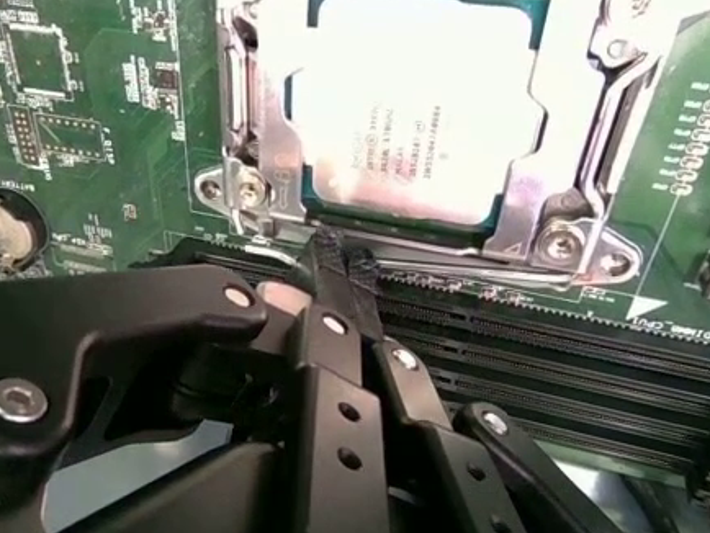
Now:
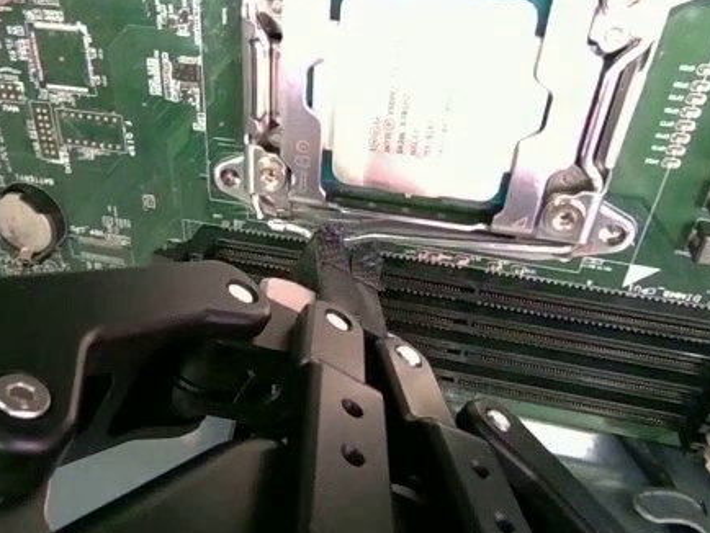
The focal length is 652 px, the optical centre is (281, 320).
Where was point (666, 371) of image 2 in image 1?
[672, 412]
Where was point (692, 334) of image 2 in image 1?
[701, 374]
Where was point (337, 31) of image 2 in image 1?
[316, 39]
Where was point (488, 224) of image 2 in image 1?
[479, 249]
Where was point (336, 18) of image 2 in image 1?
[314, 25]
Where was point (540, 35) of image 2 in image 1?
[535, 47]
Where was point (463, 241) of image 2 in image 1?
[453, 266]
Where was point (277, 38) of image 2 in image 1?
[253, 46]
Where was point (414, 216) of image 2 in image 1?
[402, 237]
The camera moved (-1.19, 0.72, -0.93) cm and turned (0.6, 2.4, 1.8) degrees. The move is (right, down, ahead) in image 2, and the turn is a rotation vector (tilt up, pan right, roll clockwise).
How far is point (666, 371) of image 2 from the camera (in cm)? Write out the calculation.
Match in image 1: (672, 412)
Lens distortion: small
With the camera's turn undone = (672, 412) rotated by (-0.6, -2.4, -1.8) degrees = (639, 405)
Disparity in y = 405 − 371 = 34 px
Pixels from centre = 405 − 320 = 85 px
Depth = (focal length × move down − pixels from centre × move ahead) ÷ disparity = (652 × 0.72 − 85 × (-0.93)) ÷ 34 = (469.44 − (-79.05)) ÷ 34 = 548.49 ÷ 34 = 16.1 cm
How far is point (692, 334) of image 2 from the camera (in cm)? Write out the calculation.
Match in image 1: (701, 374)
Lens distortion: small
With the camera's turn undone = (701, 374) rotated by (-0.6, -2.4, -1.8) degrees = (665, 367)
Disparity in y = 367 − 334 = 33 px
Pixels from centre = 367 − 320 = 47 px
Depth = (focal length × move down − pixels from centre × move ahead) ÷ disparity = (652 × 0.72 − 47 × (-0.93)) ÷ 33 = (469.44 − (-43.71)) ÷ 33 = 513.15 ÷ 33 = 15.5 cm
